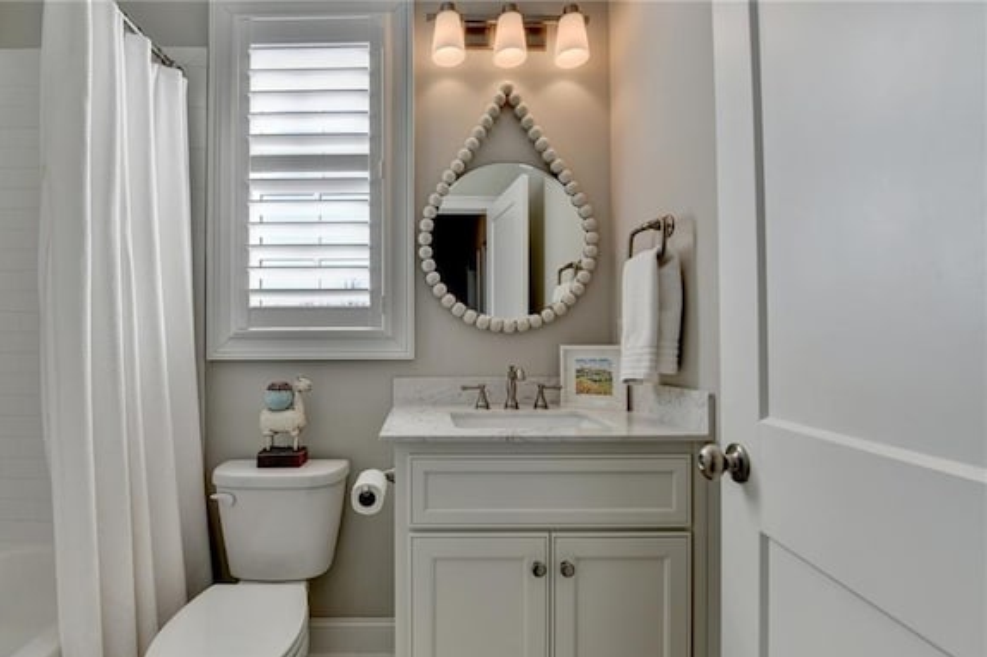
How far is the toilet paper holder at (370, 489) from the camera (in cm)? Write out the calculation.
Edge pixels: (355, 482), (395, 482)
Physical size ≈ 10.3 cm
Size in the image = 395 − 355 = 40 px
Focal length ≈ 510 px
Distance = focal length × physical size ÷ size in the image = 510 × 10.3 ÷ 40 = 131.3 cm
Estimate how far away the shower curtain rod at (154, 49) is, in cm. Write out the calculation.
Edge pixels: (115, 2), (185, 75)
Physical size ≈ 34.9 cm
Size in the image = √((185 − 115)² + (75 − 2)²) = 101 px
Distance = focal length × physical size ÷ size in the image = 510 × 34.9 ÷ 101 = 176.2 cm
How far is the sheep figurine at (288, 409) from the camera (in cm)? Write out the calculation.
Edge pixels: (302, 377), (292, 447)
Physical size ≈ 23.9 cm
Size in the image = √((302 − 292)² + (447 − 377)²) = 71 px
Distance = focal length × physical size ÷ size in the image = 510 × 23.9 ÷ 71 = 171.7 cm
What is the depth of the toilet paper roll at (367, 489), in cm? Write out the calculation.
Edge pixels: (369, 468), (369, 516)
Physical size ≈ 12.4 cm
Size in the image = 516 − 468 = 48 px
Distance = focal length × physical size ÷ size in the image = 510 × 12.4 ÷ 48 = 131.8 cm
